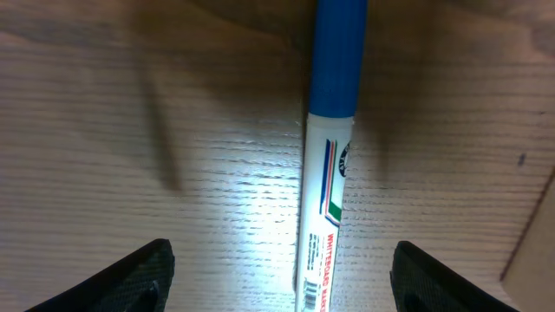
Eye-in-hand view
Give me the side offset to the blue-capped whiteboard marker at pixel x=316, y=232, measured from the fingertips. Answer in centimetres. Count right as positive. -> +1.4
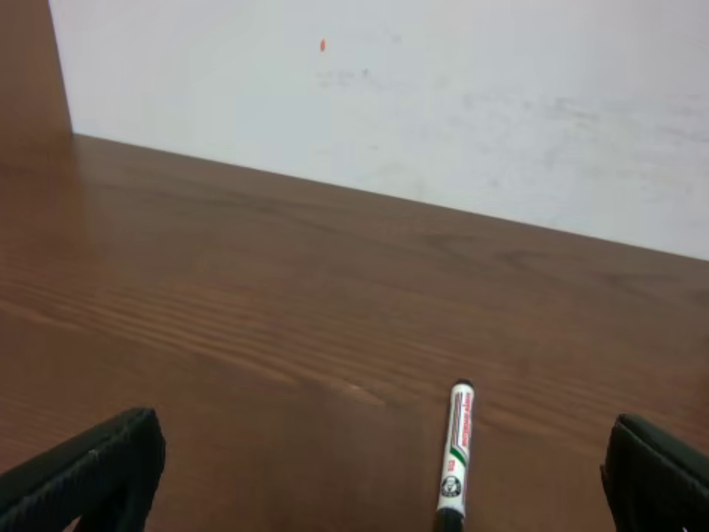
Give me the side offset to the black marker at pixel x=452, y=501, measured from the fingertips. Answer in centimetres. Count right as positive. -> +3.8
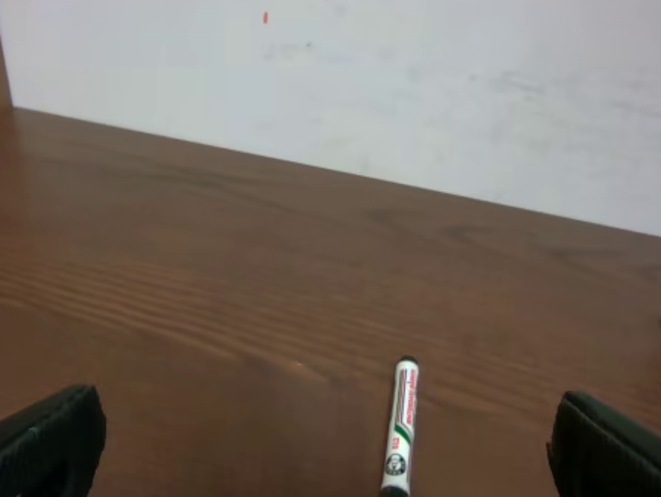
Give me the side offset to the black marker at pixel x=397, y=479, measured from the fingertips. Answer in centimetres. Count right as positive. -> +3.8
